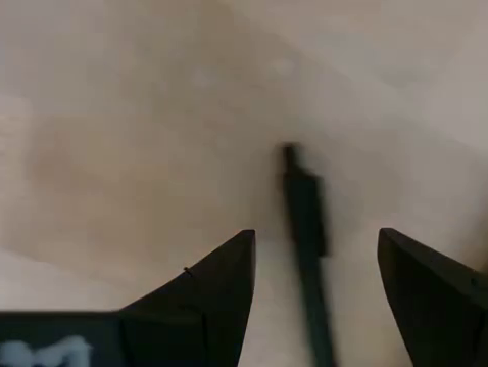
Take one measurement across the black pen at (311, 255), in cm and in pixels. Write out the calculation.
Actual size ~ 1.1 cm
Edge pixels: (295, 257), (326, 254)
Size in pixels = sqrt((326 - 295)**2 + (257 - 254)**2) = 31 px
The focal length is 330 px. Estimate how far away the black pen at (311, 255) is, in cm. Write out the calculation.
Distance from the camera = focal length * actual size / size in pixels = 330 * 1.1 / 31 = 11.7 cm
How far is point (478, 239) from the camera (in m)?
0.126
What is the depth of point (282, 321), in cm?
12.4
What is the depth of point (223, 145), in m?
0.101
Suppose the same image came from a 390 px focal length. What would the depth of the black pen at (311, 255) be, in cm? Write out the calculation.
Distance from the camera = focal length * actual size / size in pixels = 390 * 1.1 / 31 = 13.8 cm
